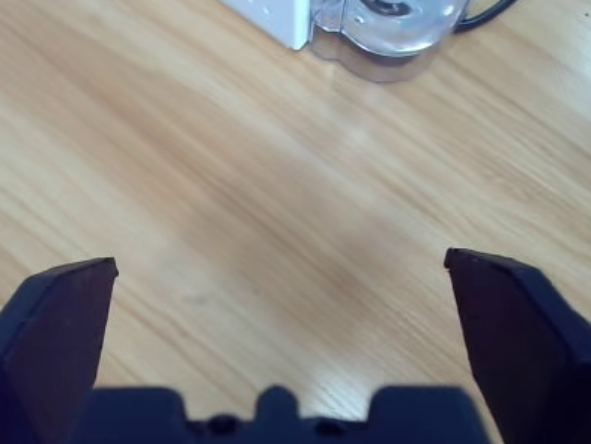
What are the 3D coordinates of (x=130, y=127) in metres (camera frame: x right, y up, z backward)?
(-0.099, 0.056, -0.273)

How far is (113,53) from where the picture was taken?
0.28m

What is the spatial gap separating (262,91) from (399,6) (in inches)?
3.53

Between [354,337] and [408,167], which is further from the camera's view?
[408,167]

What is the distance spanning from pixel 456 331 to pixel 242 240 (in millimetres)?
129

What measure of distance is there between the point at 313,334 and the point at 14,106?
0.746 feet

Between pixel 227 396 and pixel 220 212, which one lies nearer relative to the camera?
pixel 227 396

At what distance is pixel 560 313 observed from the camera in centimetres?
8.3

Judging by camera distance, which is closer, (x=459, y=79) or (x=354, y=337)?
(x=354, y=337)

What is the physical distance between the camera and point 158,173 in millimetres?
265

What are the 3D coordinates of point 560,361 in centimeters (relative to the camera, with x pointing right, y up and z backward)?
(4.6, -2.4, -7.6)

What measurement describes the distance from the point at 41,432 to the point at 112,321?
0.18m

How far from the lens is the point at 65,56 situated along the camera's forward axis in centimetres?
28.5

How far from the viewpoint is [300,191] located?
0.864ft

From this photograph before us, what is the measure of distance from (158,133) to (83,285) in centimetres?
18.9

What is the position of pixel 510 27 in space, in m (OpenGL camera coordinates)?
(0.129, 0.115, -0.291)

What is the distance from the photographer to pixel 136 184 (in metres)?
0.26

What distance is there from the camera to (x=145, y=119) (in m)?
0.27

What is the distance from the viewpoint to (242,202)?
0.858 feet

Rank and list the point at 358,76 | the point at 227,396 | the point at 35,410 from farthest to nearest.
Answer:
the point at 358,76
the point at 227,396
the point at 35,410

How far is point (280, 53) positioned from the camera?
286 millimetres

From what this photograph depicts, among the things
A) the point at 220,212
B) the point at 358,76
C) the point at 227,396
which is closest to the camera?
the point at 227,396

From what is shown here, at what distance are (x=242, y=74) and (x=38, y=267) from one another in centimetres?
16.6
